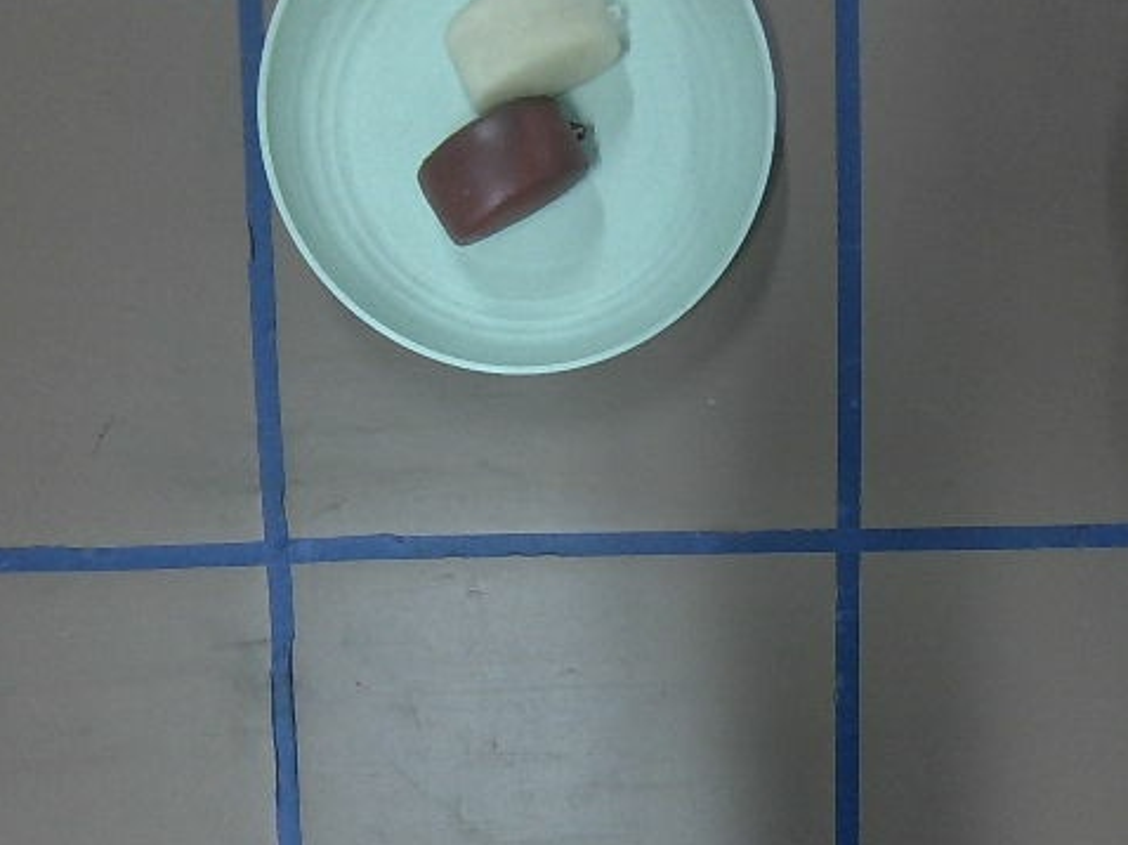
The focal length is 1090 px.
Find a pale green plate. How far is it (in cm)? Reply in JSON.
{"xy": [572, 286], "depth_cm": 44.9}
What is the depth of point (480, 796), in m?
0.472
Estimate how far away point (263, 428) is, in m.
0.456
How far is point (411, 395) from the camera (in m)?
0.455
